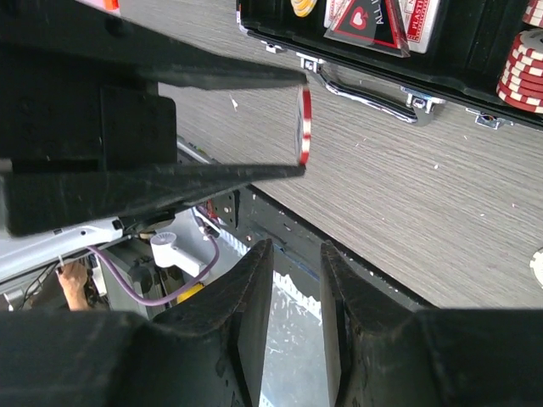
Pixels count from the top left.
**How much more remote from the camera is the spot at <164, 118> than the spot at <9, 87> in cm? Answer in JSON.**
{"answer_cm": 7}

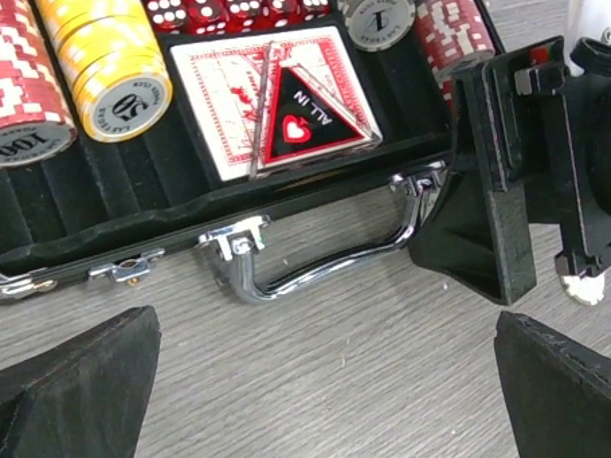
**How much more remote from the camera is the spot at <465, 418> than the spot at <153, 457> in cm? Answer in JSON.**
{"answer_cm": 7}

